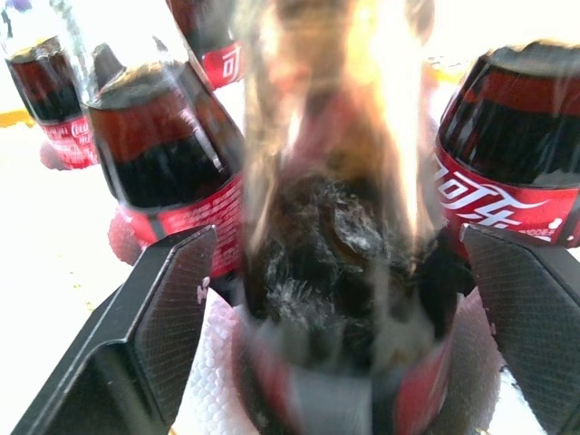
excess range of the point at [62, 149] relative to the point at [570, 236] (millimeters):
71
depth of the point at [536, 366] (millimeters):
70
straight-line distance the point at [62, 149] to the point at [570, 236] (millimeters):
227
